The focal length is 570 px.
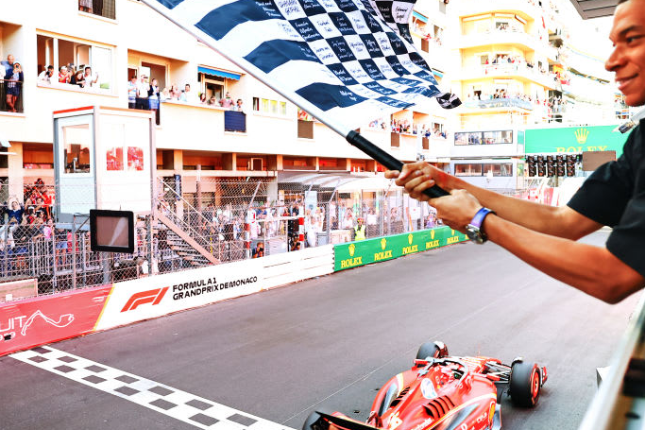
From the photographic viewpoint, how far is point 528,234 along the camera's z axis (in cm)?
151

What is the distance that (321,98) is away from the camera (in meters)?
2.91

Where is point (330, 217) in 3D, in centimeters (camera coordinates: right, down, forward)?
(27, 10, 1839)

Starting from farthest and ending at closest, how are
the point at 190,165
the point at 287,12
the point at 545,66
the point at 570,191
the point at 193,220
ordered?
the point at 545,66 > the point at 570,191 > the point at 190,165 > the point at 193,220 > the point at 287,12

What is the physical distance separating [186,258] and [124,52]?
7506 mm

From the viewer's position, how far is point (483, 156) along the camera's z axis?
121ft

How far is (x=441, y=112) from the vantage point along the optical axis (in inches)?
1549

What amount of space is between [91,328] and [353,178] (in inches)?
504

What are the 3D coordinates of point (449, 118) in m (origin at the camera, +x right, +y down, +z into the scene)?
(9.27, -6.96, 41.06)

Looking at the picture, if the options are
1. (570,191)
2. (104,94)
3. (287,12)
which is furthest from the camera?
(570,191)

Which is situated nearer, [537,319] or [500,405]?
[500,405]

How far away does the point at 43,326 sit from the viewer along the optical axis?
10.3 meters

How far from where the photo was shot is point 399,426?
5.43m

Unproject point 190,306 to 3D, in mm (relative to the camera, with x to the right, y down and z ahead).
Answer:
(-2928, 2053, 12953)

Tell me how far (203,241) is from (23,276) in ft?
14.4

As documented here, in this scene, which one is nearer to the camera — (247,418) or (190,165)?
(247,418)

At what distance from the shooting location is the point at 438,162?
37770 millimetres

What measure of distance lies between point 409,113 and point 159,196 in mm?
23693

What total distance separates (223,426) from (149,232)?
23.3ft

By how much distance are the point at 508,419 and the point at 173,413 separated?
4.11m

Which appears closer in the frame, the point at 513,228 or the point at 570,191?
the point at 513,228

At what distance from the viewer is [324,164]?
27473 millimetres

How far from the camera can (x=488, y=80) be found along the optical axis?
148ft
